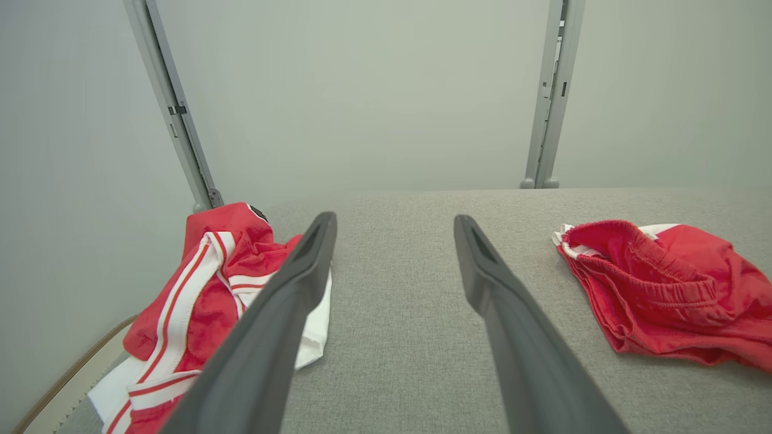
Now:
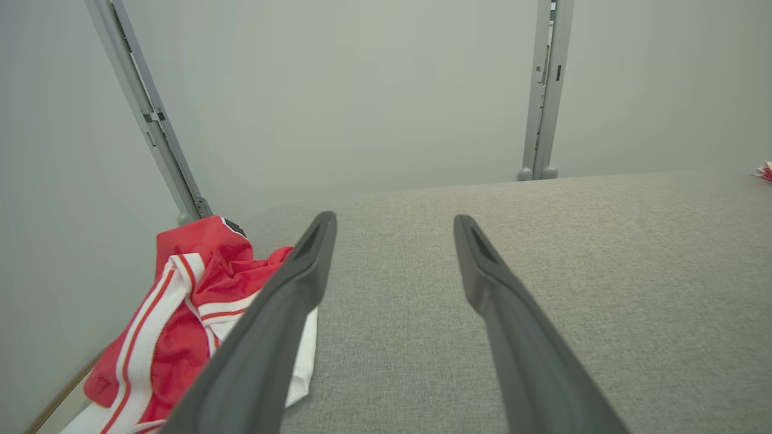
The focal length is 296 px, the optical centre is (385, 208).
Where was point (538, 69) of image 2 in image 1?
[544, 84]
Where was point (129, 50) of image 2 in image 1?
[158, 48]
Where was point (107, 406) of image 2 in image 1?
[144, 359]
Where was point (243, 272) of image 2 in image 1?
[266, 252]
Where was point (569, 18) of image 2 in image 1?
[577, 34]
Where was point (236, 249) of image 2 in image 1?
[260, 232]
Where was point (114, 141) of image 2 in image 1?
[140, 131]
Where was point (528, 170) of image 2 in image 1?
[531, 180]
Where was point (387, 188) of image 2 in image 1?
[394, 190]
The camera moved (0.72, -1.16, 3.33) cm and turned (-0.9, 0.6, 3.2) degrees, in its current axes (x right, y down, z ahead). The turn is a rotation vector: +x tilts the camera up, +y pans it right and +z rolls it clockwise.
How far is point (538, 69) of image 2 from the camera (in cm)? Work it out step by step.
Same point in image 1: (544, 84)
Lens distortion: small
With the camera's turn undone = (544, 84) rotated by (0.9, -0.6, -3.2) degrees = (534, 71)
Shift in x = 534 - 538 = -4 px, too small to triangulate
Depth ≈ 70.2 cm
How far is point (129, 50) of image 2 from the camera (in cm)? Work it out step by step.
Same point in image 1: (158, 48)
Lens distortion: too large to triangulate
Depth ≈ 68.9 cm
